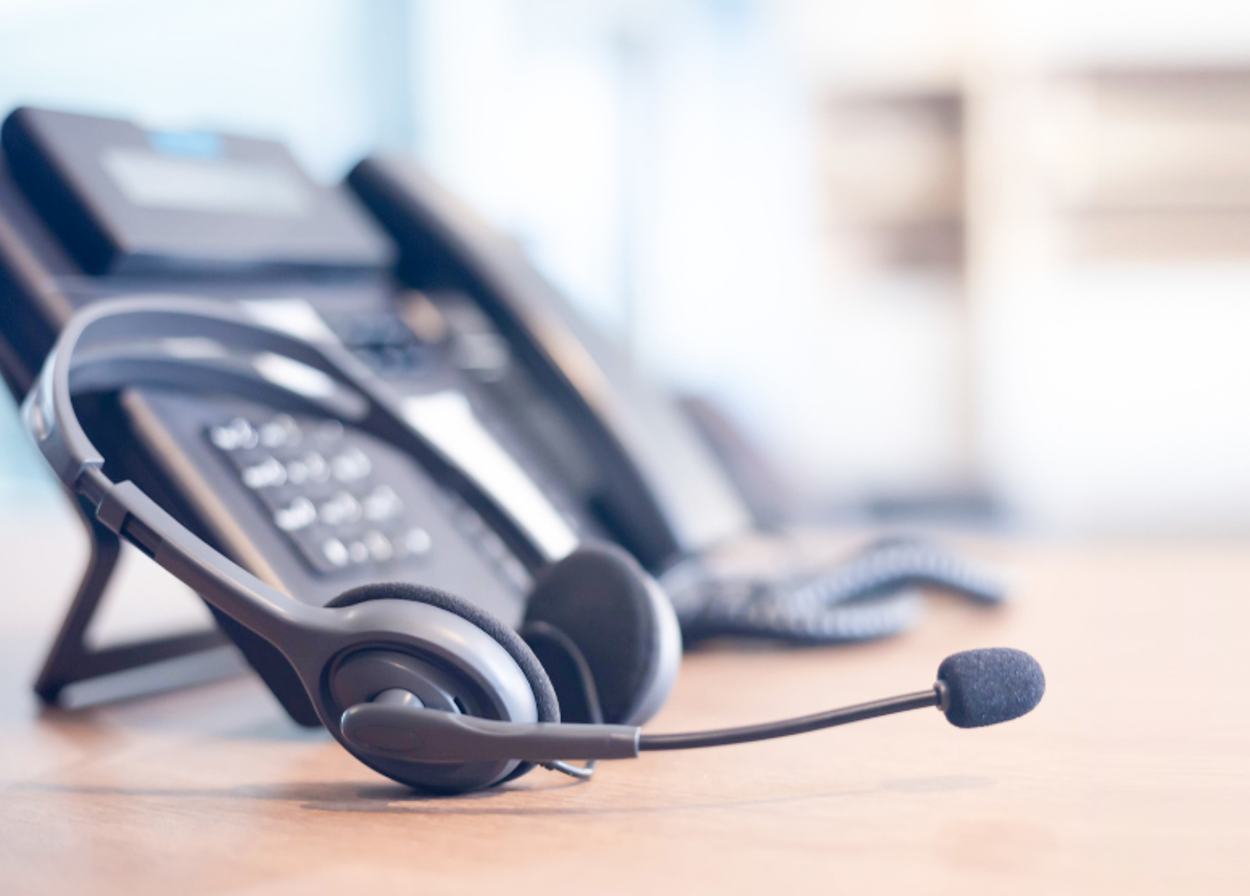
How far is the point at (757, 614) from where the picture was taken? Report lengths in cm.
57 cm
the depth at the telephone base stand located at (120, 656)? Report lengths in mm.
535 mm
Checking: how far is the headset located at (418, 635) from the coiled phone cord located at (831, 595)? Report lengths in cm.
25 cm
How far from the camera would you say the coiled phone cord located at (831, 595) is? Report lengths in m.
0.61 m
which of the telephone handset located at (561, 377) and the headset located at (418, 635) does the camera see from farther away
The telephone handset
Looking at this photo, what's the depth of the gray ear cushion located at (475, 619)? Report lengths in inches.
16 in
